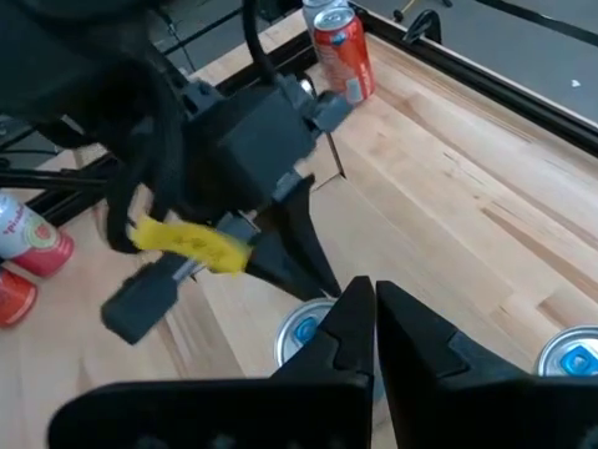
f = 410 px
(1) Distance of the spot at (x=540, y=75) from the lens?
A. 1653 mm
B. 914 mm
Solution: A.
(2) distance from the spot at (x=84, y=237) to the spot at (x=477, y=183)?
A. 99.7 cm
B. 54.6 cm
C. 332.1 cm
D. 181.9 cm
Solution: B.
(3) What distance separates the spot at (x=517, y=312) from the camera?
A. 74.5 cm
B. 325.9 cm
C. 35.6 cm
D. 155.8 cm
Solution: C.
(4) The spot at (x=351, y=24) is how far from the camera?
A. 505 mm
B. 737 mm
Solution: A.
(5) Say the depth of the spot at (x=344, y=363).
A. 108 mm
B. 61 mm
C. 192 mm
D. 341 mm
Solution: B.
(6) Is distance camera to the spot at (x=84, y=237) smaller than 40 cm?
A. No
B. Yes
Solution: A.
